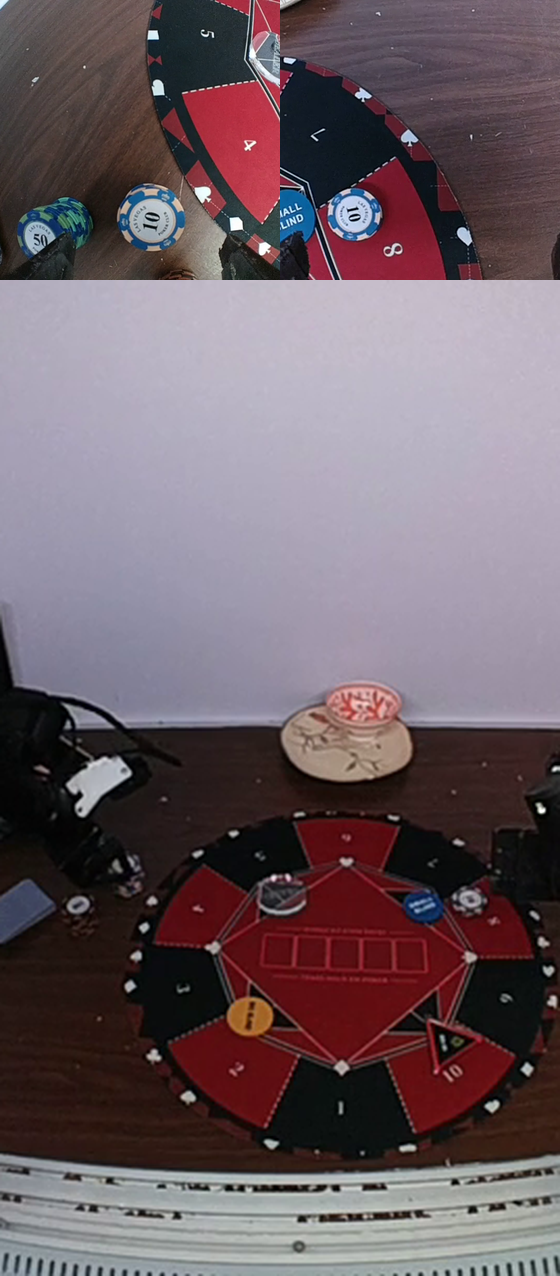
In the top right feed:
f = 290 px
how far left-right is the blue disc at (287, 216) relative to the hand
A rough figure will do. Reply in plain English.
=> For the fingers to line up with the blue disc at (287, 216), the hand should shift 4in to the left.
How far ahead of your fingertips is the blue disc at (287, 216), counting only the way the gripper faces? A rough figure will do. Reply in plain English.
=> Along where the gripper points, the separation between its tips and the blue disc at (287, 216) is 3in.
